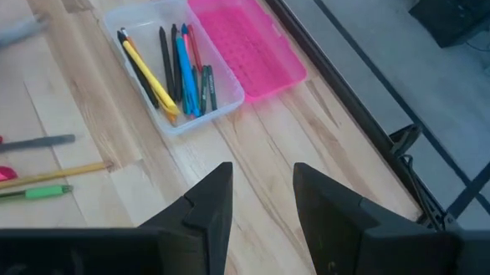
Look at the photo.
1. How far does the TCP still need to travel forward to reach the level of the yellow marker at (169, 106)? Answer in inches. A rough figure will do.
roughly 11 in
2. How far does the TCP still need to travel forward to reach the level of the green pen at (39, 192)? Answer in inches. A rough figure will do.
roughly 6 in
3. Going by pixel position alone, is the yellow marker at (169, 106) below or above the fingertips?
above
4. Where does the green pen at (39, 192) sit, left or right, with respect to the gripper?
left
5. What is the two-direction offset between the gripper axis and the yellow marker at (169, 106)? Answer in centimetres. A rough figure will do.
11 cm to the left, 5 cm down
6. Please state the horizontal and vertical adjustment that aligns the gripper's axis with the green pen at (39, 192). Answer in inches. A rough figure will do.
9 in to the left, 5 in down
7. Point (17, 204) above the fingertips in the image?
no
